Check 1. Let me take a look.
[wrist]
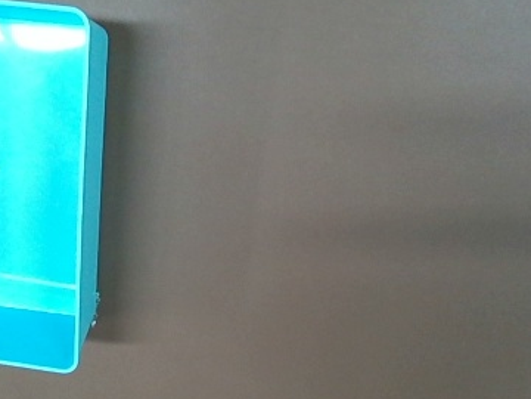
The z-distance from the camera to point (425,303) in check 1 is sixty-one centimetres.
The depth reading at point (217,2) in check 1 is fifty-four centimetres.
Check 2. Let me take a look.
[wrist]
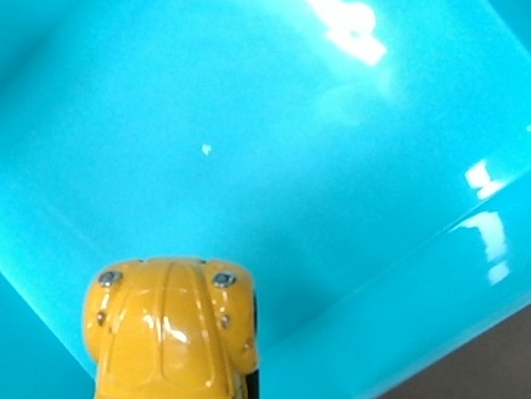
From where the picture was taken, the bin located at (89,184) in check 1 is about fifty-two centimetres away.
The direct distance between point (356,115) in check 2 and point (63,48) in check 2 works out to sixteen centimetres.
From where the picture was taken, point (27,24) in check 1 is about fifty-four centimetres away.
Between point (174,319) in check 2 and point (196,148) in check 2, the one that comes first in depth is point (174,319) in check 2.
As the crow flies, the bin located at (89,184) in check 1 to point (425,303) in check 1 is thirty-six centimetres.
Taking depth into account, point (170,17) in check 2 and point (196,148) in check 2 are seven centimetres apart.
